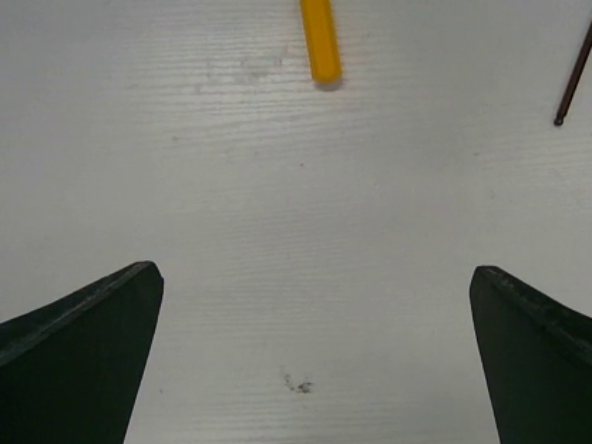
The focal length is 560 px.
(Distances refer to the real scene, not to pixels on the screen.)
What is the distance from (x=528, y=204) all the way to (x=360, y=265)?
0.104 metres

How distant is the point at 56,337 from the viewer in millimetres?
99

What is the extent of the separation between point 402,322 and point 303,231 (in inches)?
3.07

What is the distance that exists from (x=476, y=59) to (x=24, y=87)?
26.9 cm

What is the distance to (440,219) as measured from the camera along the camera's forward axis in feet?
1.048

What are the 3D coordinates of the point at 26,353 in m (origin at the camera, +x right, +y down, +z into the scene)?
(-0.042, 0.021, 0.091)

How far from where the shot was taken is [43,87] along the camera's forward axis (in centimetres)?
34.0

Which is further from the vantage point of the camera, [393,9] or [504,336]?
[393,9]

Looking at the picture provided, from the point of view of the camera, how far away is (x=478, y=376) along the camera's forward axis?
0.318 m

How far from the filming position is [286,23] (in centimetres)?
32.7

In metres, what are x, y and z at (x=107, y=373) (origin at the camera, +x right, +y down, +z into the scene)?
(-0.040, 0.032, 0.121)

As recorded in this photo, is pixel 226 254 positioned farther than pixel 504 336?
Yes

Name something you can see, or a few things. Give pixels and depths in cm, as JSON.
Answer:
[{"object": "orange screwdriver", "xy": [316, 19], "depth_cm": 31.1}]

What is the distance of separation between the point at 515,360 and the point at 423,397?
22.4 centimetres

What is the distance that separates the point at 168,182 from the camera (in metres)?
0.334

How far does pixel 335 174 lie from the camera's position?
32.5cm

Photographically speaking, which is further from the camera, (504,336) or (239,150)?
(239,150)

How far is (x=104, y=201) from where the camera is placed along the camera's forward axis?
0.337 metres
